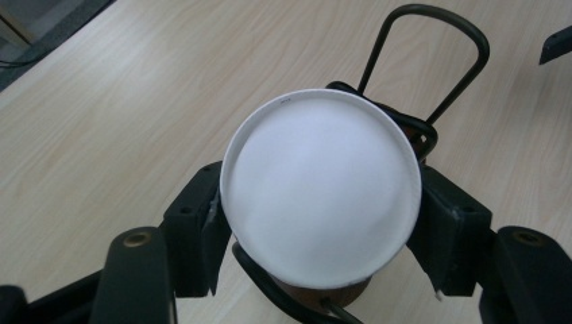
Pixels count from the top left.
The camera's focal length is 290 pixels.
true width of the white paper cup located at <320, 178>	5cm
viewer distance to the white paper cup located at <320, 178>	8cm
